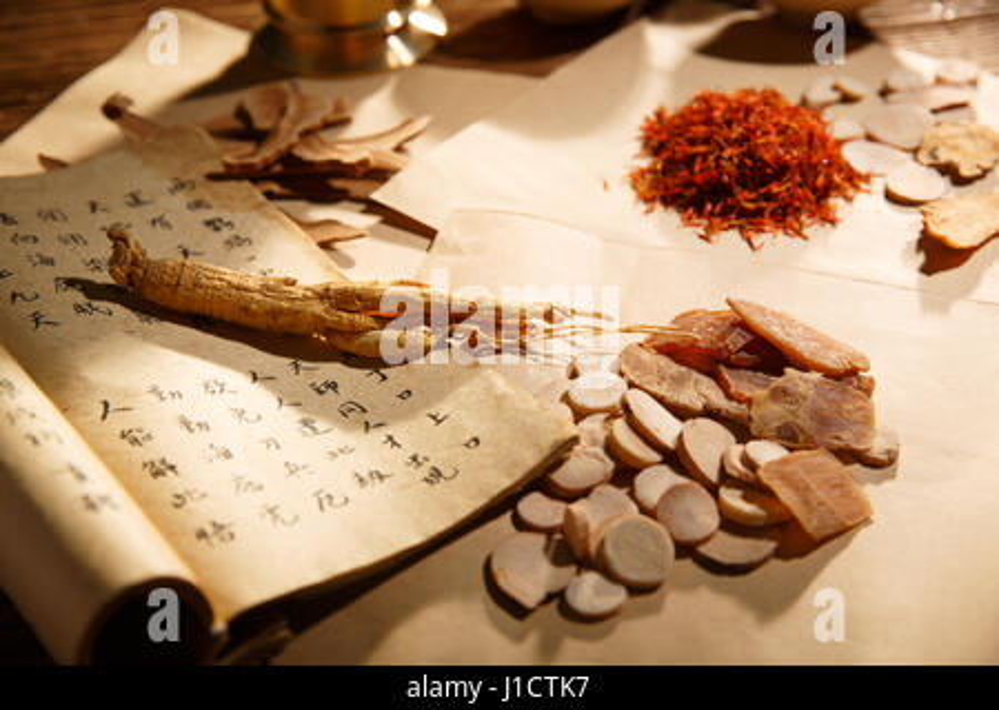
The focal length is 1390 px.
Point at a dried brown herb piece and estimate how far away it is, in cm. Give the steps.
Pixel: (800, 340)
Edge pixels: (729, 302), (869, 369)
Span in the image = sqrt((869 - 729)^2 + (369 - 302)^2) = 155 px
Physical span ≈ 4.7 cm
Depth = focal length * physical span / span in the image = 1390 * 4.7 / 155 = 42.1 cm
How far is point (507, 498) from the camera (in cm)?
39.2
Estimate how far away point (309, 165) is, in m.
0.509
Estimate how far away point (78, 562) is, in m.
0.338
